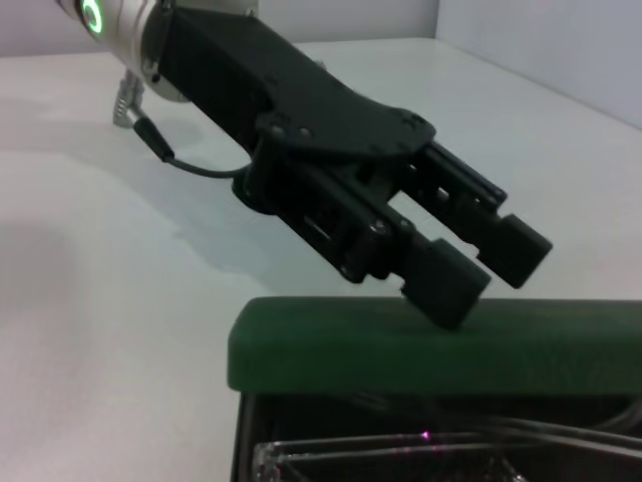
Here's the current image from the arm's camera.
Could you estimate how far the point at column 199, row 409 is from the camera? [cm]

About 23.5 cm.

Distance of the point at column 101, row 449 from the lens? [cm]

About 21.7 cm.

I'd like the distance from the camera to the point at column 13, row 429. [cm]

About 22.2 cm.

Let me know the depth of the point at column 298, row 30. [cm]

About 74.0 cm.

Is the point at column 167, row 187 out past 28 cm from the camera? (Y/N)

Y.

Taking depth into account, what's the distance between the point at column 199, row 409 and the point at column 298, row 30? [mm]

About 599 mm.

